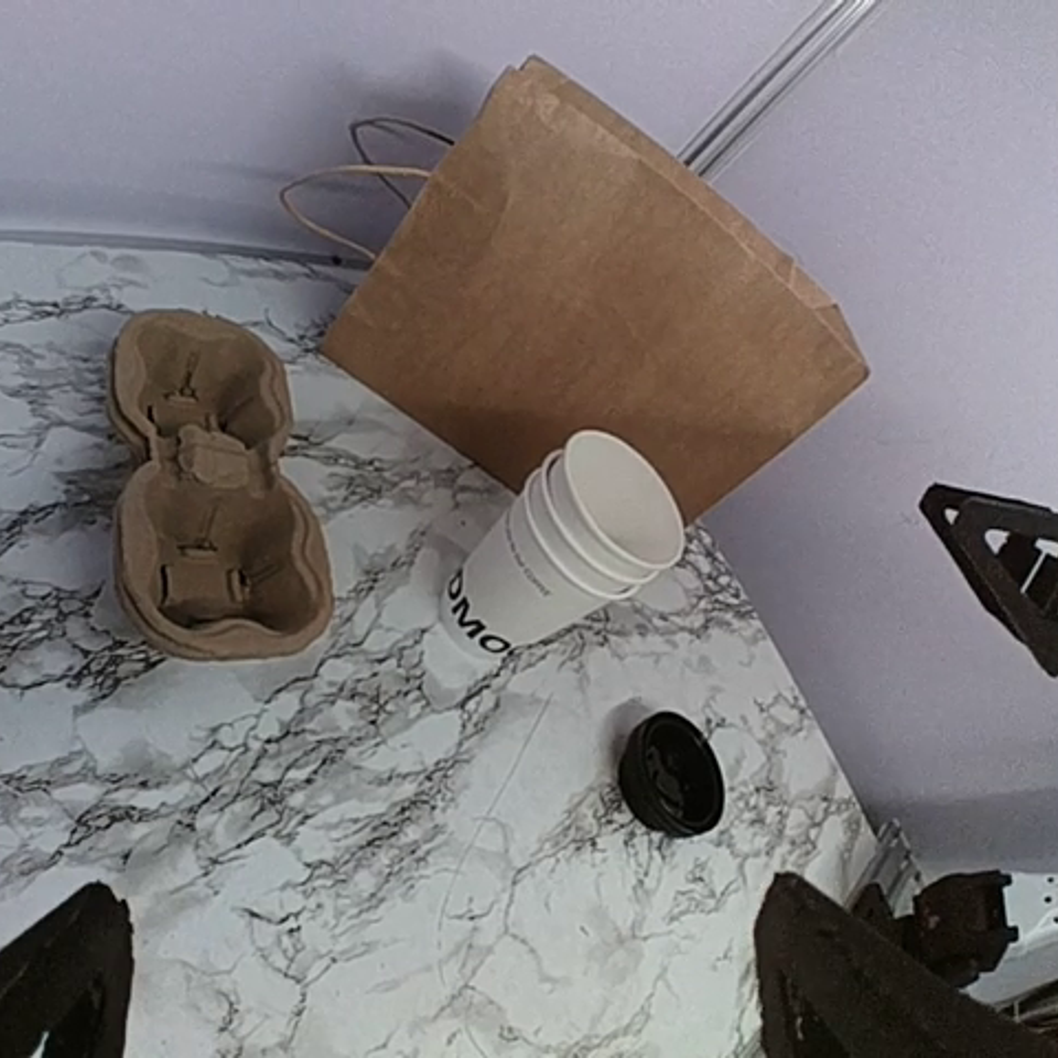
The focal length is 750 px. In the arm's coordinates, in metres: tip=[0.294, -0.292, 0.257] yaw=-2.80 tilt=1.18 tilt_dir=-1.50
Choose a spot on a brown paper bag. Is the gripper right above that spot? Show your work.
Brown paper bag: at (565, 285)
Spot straight below the gripper: (122, 983)
Error right in the image ≈ 0.154 m
Error up in the image ≈ 0.405 m
Image right, in the arm's axes = (cos(yaw), sin(yaw)) = (cos(-2.80), sin(-2.80)) = (-0.942, -0.335)
Image up, in the arm's axes = (-sin(yaw), cos(yaw)) = (0.335, -0.942)
Move = error right · image right + error up · image up = 0.154 · (-0.942, -0.335) + 0.405 · (0.335, -0.942) = (-0.009, -0.433) m
Target = tip + move = (0.294, -0.292) + (-0.009, -0.433) = (0.285, -0.725) m
Length of the move = √((-0.009)² + (-0.433)²) = 0.433 m
Lined up (within 0.02 m)? 0.433 ≥ 0.02, so no
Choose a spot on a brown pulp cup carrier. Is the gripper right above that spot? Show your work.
Brown pulp cup carrier: at (217, 541)
Spot straight below the gripper: (122, 983)
Error right in the image ≈ 0.006 m
Error up in the image ≈ 0.227 m
Image right, in the arm's axes = (cos(yaw), sin(yaw)) = (cos(-2.80), sin(-2.80)) = (-0.942, -0.335)
Image up, in the arm's axes = (-sin(yaw), cos(yaw)) = (0.335, -0.942)
Move = error right · image right + error up · image up = 0.006 · (-0.942, -0.335) + 0.227 · (0.335, -0.942) = (0.070, -0.216) m
Target = tip + move = (0.294, -0.292) + (0.070, -0.216) = (0.364, -0.508) m
Length of the move = √(0.070² + (-0.216)²) = 0.227 m
Lined up (within 0.02 m)? 0.227 ≥ 0.02, so no
